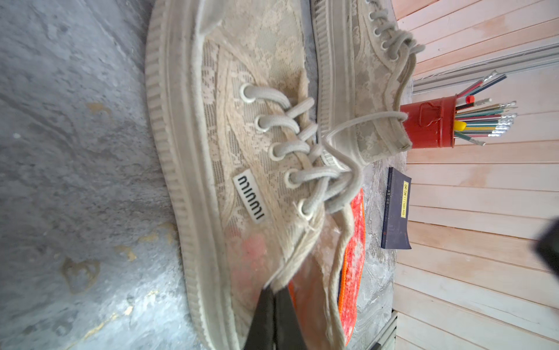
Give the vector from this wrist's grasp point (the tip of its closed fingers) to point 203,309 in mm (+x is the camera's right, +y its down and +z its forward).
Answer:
(-39, 16, 11)

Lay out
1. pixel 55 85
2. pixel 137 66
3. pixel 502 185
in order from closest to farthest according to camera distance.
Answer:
pixel 55 85 → pixel 137 66 → pixel 502 185

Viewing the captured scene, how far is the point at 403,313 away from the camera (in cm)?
61.6

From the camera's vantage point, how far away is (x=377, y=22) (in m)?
0.198

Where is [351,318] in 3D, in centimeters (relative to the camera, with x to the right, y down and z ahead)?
(12.1, 20.3, 30.6)

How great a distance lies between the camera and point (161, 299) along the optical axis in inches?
4.66

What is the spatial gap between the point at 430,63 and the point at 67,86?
832mm

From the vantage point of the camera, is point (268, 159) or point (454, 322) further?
point (454, 322)

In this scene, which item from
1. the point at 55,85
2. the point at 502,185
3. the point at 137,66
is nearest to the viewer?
the point at 55,85

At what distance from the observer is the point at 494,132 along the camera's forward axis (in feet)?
1.174

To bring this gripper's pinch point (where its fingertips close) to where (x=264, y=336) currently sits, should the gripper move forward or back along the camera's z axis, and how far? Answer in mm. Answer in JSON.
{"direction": "back", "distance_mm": 33}

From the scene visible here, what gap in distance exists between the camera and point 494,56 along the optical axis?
558 mm

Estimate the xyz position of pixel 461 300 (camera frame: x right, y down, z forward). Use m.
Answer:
(0.523, 0.314, 0.542)

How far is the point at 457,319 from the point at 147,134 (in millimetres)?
821

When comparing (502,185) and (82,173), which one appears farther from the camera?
(502,185)

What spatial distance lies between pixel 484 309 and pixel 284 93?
30.29 inches

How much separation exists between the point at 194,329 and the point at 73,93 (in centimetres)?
14.5

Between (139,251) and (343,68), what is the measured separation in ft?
0.745

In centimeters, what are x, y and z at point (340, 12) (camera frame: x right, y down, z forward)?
(6.6, -15.4, 19.2)

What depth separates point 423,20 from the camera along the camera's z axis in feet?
1.600

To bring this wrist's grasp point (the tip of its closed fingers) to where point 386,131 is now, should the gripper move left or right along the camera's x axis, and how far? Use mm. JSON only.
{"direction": "right", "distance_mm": 113}

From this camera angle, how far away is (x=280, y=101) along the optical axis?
0.365 feet

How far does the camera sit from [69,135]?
0.289 ft

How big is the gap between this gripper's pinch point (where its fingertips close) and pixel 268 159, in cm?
6.1

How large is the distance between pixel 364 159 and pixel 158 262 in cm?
20.9

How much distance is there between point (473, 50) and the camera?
0.548m

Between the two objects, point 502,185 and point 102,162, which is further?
point 502,185
